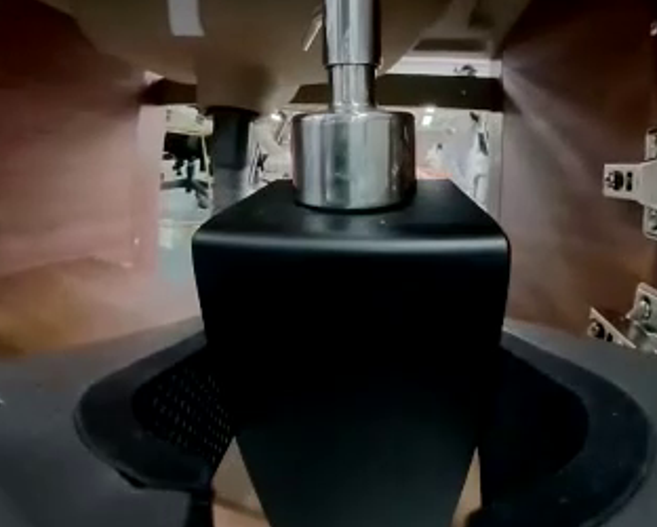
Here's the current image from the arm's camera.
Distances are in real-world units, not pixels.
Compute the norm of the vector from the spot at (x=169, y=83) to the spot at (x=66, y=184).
The distance separating the spot at (x=169, y=83) and the spot at (x=66, y=184) is roughly 25.2cm.
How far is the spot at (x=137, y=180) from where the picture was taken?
Looking through the camera, the spot at (x=137, y=180) is about 50.7cm away.
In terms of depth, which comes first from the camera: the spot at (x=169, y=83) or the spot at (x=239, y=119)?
Out of the spot at (x=169, y=83) and the spot at (x=239, y=119), closest to the camera is the spot at (x=239, y=119).
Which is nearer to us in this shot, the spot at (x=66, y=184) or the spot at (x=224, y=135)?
Between the spot at (x=66, y=184) and the spot at (x=224, y=135), the lens is nearest to the spot at (x=224, y=135).
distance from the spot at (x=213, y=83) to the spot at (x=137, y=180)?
Measured in 3D, the distance from the spot at (x=213, y=83) to the spot at (x=137, y=180) is 34.6cm.
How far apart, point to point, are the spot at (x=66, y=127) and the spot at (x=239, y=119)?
The estimated distance from the spot at (x=239, y=119) to the spot at (x=66, y=127) is 30.1cm.
